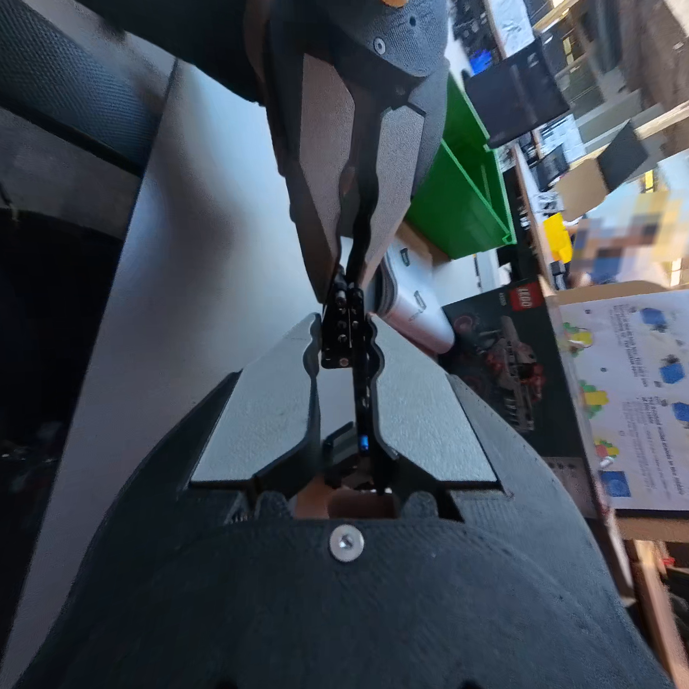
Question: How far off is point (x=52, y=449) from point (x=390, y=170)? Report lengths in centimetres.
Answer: 29.2 cm

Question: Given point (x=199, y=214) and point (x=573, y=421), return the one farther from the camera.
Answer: point (x=573, y=421)

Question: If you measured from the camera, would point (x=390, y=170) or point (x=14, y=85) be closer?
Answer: point (x=390, y=170)

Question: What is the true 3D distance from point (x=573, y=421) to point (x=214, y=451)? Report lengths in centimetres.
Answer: 35.4 cm

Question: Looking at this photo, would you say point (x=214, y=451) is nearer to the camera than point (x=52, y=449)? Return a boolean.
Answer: true

